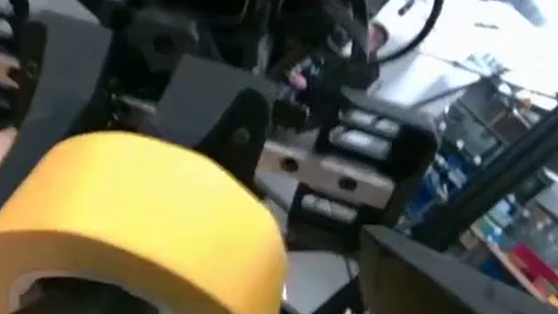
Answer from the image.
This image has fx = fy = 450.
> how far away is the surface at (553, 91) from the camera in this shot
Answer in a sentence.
In this image, the depth of the surface at (553, 91) is roughly 380.6 cm.
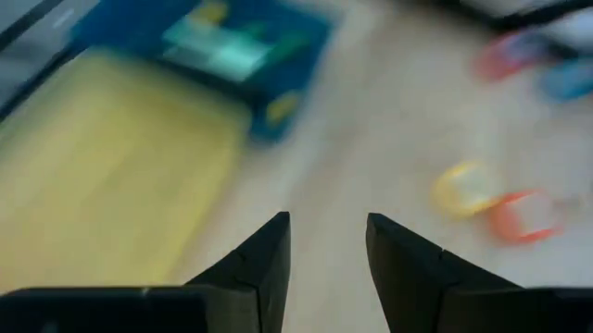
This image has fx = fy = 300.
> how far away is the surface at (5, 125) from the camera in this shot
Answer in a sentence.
In this image, the depth of the surface at (5, 125) is roughly 32.2 cm.
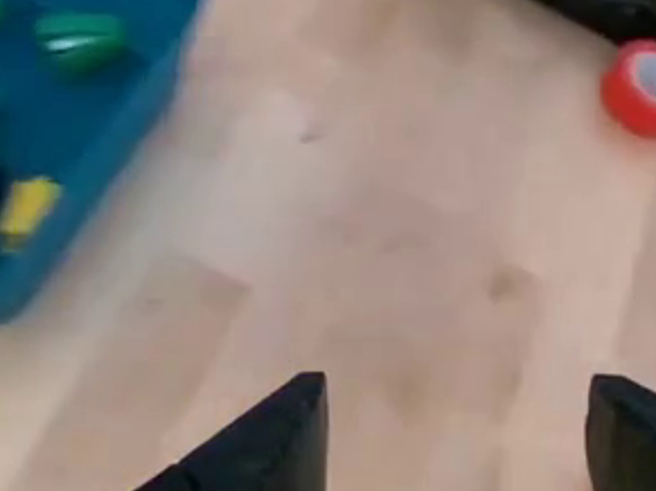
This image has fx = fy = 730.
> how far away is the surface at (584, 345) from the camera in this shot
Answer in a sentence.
In this image, the depth of the surface at (584, 345) is roughly 37.6 cm.
